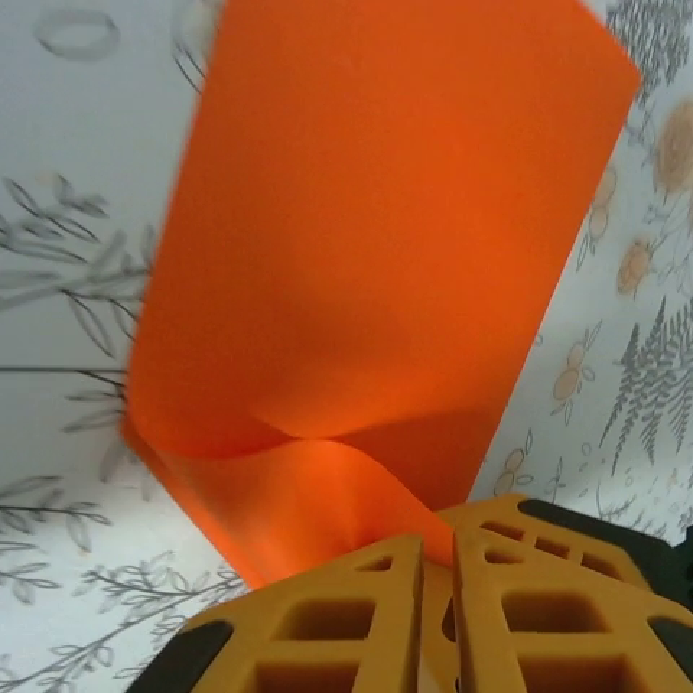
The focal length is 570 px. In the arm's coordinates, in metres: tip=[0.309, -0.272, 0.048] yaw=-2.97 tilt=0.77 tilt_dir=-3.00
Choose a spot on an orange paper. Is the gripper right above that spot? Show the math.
Orange paper: at (396, 158)
Where the gripper would land: (331, 473)
Offset right in the image ≈ 0.023 m
Offset up in the image ≈ 0.058 m
Image right, in the arm's axes = (cos(yaw), sin(yaw)) = (cos(-2.97), sin(-2.97)) = (-0.985, -0.171)
Image up, in the arm's axes = (-sin(yaw), cos(yaw)) = (0.171, -0.985)
Move = offset right × image right + offset up × image up = 0.023 × (-0.985, -0.171) + 0.058 × (0.171, -0.985) = (-0.013, -0.061) m
Goal = tip + move = (0.309, -0.272) + (-0.013, -0.061) = (0.296, -0.333) m
Length of the move = √((-0.013)² + (-0.061)²) = 0.062 m
Lined up (within 0.02 m)? 0.062 ≥ 0.02, so no
